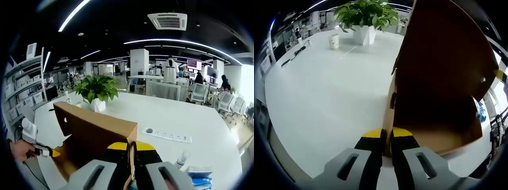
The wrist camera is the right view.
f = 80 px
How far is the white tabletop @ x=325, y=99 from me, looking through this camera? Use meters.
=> 0.189 m.
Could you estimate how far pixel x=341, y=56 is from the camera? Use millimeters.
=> 327 mm.
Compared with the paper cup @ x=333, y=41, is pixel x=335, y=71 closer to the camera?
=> Yes.
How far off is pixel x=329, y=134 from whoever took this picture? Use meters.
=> 0.139 m.
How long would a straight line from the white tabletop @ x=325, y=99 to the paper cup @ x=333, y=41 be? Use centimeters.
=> 34.8 cm.
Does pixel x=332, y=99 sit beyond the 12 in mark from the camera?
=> No.
